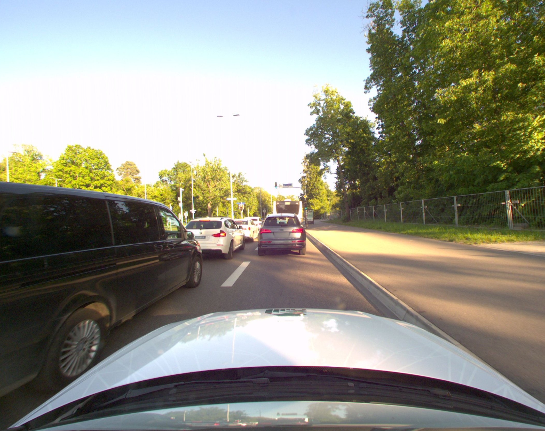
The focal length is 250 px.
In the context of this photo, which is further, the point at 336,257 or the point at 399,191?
the point at 399,191

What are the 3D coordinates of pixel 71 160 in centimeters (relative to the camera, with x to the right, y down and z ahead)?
(-4849, -1320, 6243)

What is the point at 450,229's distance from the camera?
42.1ft

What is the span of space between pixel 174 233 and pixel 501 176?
1490 centimetres

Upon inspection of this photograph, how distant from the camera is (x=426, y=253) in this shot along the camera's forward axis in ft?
24.9

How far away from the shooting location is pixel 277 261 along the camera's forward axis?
27.7 feet

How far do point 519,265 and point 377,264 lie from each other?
2991 mm

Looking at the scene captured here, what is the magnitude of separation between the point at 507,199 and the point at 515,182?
1.99 meters

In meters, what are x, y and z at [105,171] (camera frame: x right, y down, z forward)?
(-42.51, -10.97, 65.63)

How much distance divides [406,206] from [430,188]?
181 inches

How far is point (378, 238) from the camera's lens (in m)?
12.4

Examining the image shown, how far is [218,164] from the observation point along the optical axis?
61.7m

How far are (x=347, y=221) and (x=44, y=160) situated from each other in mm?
81855

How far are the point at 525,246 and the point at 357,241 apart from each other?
568 centimetres

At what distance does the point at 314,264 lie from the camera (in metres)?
7.78

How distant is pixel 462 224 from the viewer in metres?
15.3

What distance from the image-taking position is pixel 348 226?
79.9ft

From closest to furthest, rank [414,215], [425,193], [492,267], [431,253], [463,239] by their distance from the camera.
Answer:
[492,267] < [431,253] < [463,239] < [425,193] < [414,215]

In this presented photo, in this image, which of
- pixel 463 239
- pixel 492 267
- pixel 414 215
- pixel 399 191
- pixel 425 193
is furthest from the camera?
pixel 399 191

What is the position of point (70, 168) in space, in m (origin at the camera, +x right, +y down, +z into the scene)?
(-47.33, -10.79, 60.81)

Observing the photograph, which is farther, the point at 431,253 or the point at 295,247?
the point at 295,247

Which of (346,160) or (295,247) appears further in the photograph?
(346,160)

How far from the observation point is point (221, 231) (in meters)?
8.69
